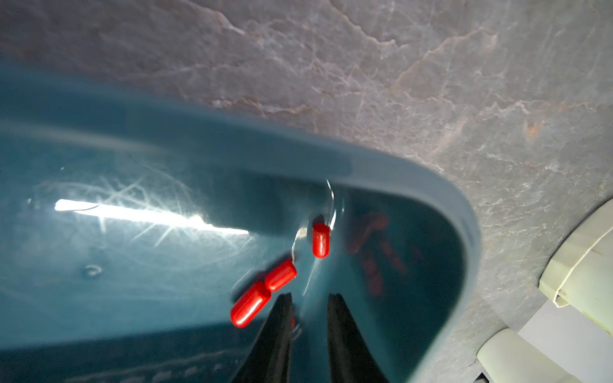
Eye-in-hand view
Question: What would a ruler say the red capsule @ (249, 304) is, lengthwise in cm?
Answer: 2.6 cm

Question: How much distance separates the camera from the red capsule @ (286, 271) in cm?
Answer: 12.2 cm

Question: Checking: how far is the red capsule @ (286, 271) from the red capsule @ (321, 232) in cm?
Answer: 3.0 cm

